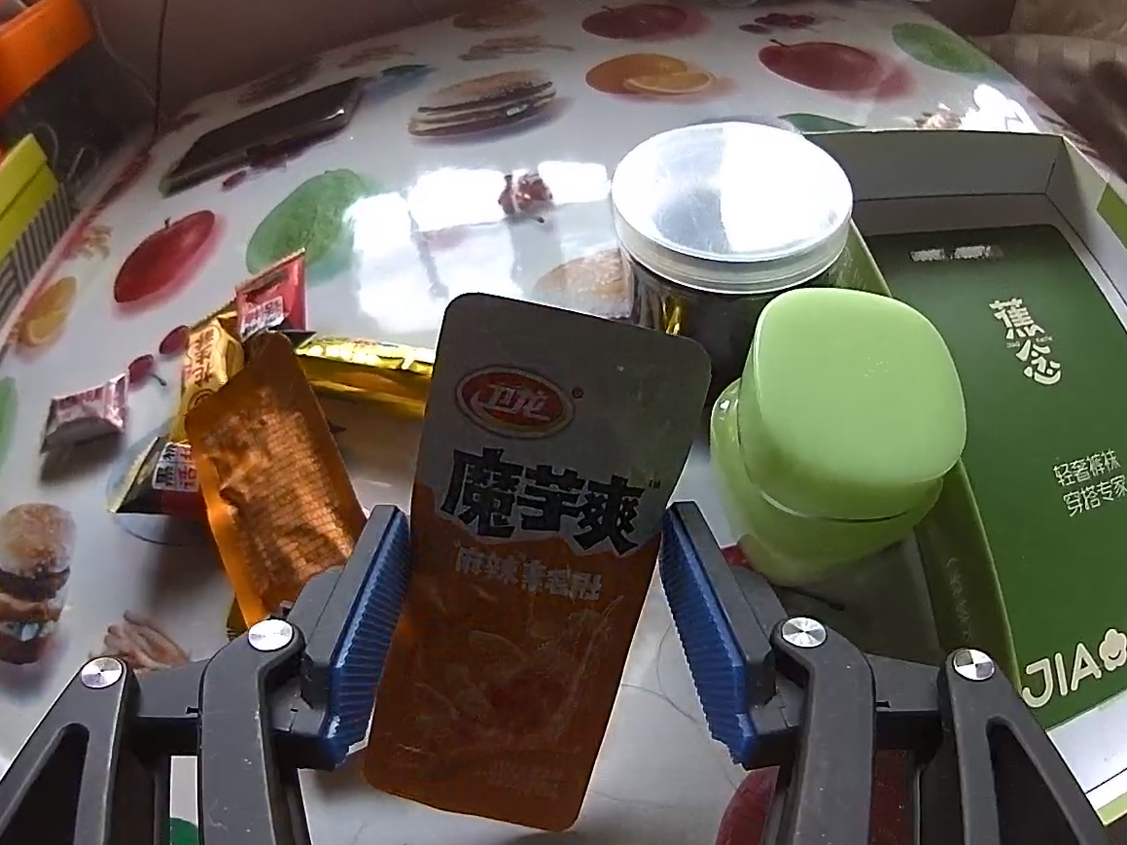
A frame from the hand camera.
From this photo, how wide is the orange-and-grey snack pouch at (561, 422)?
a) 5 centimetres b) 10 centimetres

a

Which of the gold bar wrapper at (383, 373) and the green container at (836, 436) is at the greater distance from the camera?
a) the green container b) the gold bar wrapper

b

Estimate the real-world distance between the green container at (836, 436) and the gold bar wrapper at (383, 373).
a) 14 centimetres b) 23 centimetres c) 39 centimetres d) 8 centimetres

a

